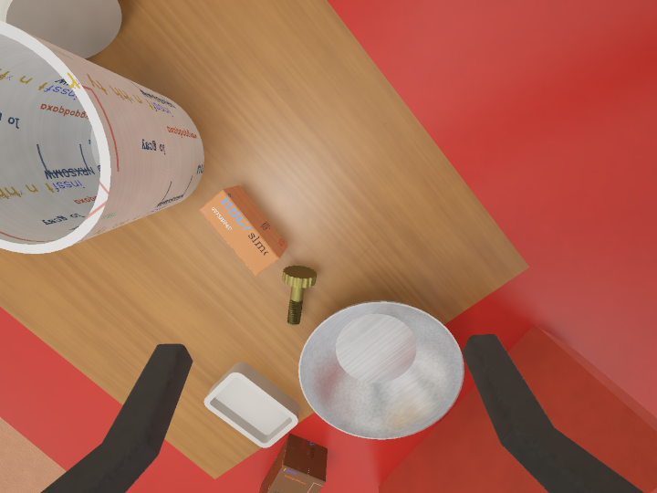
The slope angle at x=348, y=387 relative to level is 42 deg.
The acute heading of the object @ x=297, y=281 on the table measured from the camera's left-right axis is 81 deg.
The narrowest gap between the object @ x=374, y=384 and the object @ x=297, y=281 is 1.7 cm.
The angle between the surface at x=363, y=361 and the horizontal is 0 deg.
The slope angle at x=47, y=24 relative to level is 90 deg.
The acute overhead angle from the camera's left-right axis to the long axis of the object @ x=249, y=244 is 53 deg.
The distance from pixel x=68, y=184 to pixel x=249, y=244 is 11.2 cm.
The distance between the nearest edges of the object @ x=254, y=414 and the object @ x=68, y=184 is 13.6 cm.
